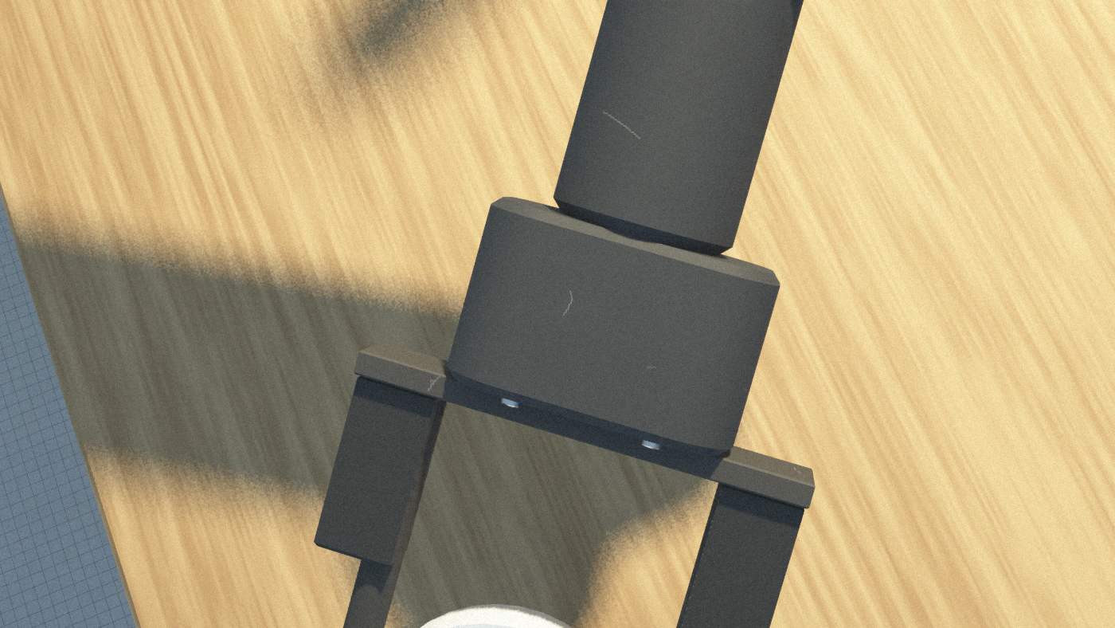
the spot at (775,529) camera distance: 0.375 m
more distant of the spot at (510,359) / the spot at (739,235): The spot at (739,235)
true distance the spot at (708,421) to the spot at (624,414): 0.019 m
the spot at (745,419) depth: 0.512 m
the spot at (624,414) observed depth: 0.364 m
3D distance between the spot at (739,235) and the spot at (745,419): 0.063 m
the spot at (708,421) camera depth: 0.364 m
